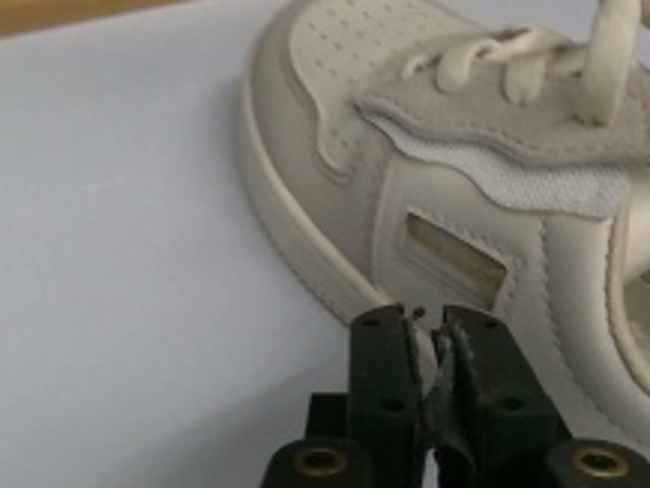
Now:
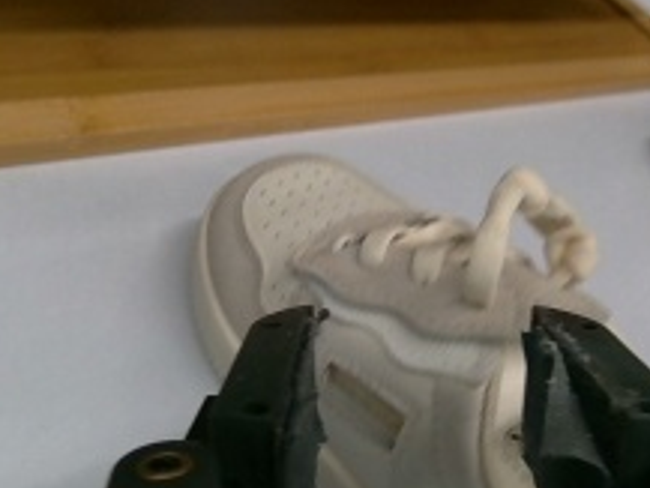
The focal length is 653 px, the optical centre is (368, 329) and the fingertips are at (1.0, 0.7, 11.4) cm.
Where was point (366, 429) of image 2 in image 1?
[457, 288]
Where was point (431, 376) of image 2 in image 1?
[539, 215]
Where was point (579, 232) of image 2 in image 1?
out of view
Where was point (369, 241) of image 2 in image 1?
[447, 60]
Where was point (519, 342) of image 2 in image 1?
out of view
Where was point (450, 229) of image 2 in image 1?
[546, 38]
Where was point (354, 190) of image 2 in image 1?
[421, 13]
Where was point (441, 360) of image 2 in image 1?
[551, 194]
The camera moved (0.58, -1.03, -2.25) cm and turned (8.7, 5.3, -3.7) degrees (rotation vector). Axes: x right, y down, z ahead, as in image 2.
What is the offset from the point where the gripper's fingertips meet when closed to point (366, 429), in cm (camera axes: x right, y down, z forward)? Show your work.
In image 1: (457, 288)
Lens distortion: small
Corrected for the turn = (457, 288) rotated by (-8.7, -5.3, 3.7) degrees = (395, 391)
Parallax in y = 391 − 429 = -38 px
Pixels from centre = 391 − 329 = 62 px
Depth = (focal length × move down − pixels from centre × move ahead) / parallax = (653 × (-1.03) − 62 × (-2.25)) / (-38) = (-672.59 − (-139.5)) / (-38) = -533.09 / (-38) = 14.0 cm
Right of the camera = (x − centre x) × depth / focal length = (366 − 368) × 14.0 / 653 = 0.0 cm
Down from the camera = (y − centre y) × depth / focal length = (429 − 329) × 14.0 / 653 = 2.1 cm
From the fingertips = (right, down, depth) − fingertips = (0.0, 2.1, 14.0) − (1.0, 0.7, 11.4) = (-1.0, 1.4, 2.6) cm
Between the fingers? no
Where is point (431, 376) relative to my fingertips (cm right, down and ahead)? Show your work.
In image 1: (539, 215)
Lens distortion: small
Corrected for the turn = (539, 215) rotated by (-8.7, -5.3, 3.7) degrees = (477, 325)
Parallax in y = 325 − 376 = -51 px
Pixels from centre = 325 − 329 = -4 px
Depth = (focal length × move down − pixels from centre × move ahead) / parallax = (653 × (-1.03) − (-4) × (-2.25)) / (-51) = (-672.59 − 9) / (-51) = -681.59 / (-51) = 13.4 cm
Right of the camera = (x − centre x) × depth / focal length = (431 − 368) × 13.4 / 653 = 1.3 cm
Down from the camera = (y − centre y) × depth / focal length = (376 − 329) × 13.4 / 653 = 1.0 cm
From the fingertips = (right, down, depth) − fingertips = (1.3, 1.0, 13.4) − (1.0, 0.7, 11.4) = (0.3, 0.3, 2.0) cm
Between the fingers? no
